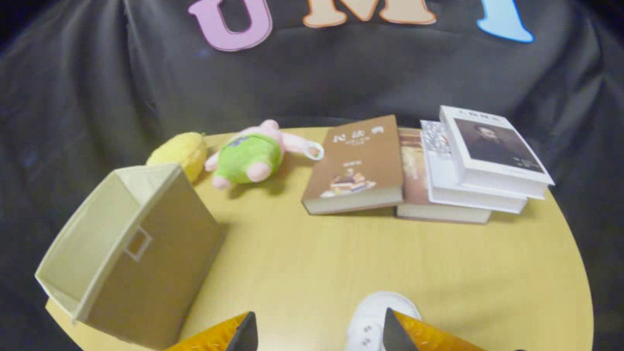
farther of the beige fabric storage box at <134, 261> and the spot at pixel <351, 63> ... The spot at pixel <351, 63>.
the yellow plush at <180, 153> range from camera ... 56 cm.
the brown book at <357, 166> vs the yellow table at <300, 256> nearer ... The yellow table.
true distance the yellow plush at <180, 153> to the brown book at <357, 166> ... 42 cm.
the spot at pixel <338, 184> range from camera ... 40 cm.
lens-to-spot at pixel <301, 332> distance ... 26 cm.
depth to the spot at pixel <305, 294> ... 31 cm.
